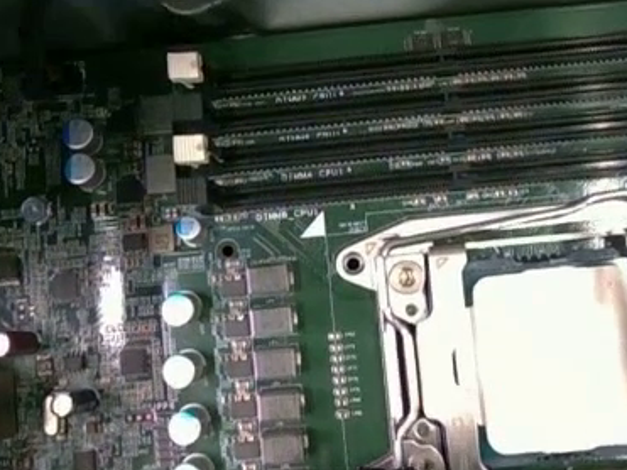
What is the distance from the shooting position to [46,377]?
17.4 cm

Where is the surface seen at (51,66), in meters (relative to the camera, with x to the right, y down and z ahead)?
(-0.070, -0.045, 0.182)

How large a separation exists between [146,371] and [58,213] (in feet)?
0.155

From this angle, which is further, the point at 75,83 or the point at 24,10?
the point at 75,83

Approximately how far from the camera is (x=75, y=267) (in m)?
0.176

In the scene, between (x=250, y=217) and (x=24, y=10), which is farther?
(x=250, y=217)

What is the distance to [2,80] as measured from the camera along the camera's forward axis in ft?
0.600

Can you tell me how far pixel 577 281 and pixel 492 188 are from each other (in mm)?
31

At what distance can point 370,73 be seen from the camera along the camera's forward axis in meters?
0.173

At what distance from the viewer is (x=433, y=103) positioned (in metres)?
0.172

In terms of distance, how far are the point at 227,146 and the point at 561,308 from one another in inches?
3.65

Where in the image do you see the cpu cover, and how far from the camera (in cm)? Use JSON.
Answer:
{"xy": [423, 362], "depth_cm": 16.3}

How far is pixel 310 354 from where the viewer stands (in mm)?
169

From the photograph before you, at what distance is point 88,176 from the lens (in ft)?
0.557

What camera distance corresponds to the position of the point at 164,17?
0.170m

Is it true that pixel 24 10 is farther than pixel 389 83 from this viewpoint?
No

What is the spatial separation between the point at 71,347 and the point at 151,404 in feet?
0.084

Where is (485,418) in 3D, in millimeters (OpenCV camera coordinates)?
(41, 44, 159)
